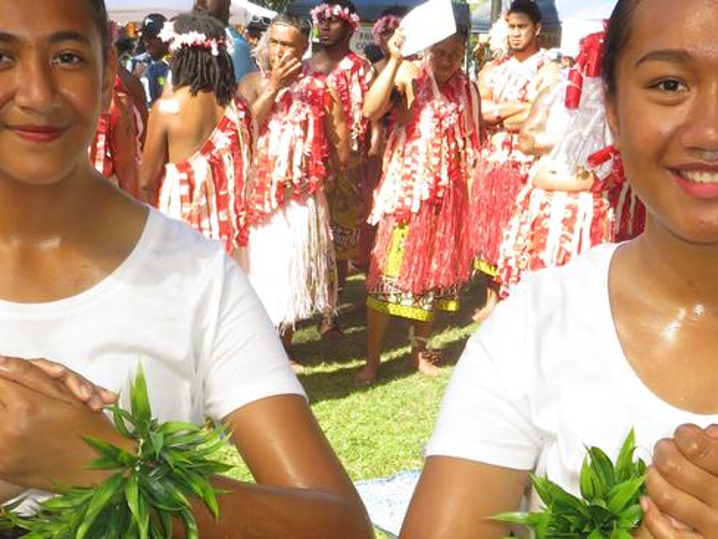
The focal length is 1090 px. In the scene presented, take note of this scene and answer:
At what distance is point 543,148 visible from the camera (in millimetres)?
5344

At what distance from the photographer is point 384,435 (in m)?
5.79

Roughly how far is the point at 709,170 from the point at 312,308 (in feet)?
17.3

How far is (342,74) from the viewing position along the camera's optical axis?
721 centimetres

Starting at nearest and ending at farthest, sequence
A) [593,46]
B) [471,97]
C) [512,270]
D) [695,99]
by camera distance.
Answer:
[695,99], [593,46], [512,270], [471,97]

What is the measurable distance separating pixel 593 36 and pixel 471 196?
4.58 m

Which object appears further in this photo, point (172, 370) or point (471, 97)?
point (471, 97)

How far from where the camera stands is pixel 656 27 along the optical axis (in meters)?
1.73

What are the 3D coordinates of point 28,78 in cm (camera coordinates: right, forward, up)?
(-55, 180, 32)

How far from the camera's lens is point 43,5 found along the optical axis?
1801 millimetres

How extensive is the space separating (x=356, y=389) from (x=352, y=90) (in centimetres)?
204

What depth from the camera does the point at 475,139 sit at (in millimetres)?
7145

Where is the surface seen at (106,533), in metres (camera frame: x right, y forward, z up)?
(-0.35, 1.52, -0.37)

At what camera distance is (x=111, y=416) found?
1.91 meters

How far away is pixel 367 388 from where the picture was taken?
6.67 meters

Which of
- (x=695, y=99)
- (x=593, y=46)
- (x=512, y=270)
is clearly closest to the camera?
(x=695, y=99)

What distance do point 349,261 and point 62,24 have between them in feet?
25.8

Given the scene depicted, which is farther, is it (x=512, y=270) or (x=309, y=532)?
(x=512, y=270)

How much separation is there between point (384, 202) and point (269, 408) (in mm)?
4986

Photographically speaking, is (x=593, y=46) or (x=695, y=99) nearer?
(x=695, y=99)

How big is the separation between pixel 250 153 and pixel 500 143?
7.98 ft

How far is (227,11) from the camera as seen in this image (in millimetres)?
7988

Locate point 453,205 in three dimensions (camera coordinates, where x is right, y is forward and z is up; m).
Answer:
(0.61, 6.95, 0.41)
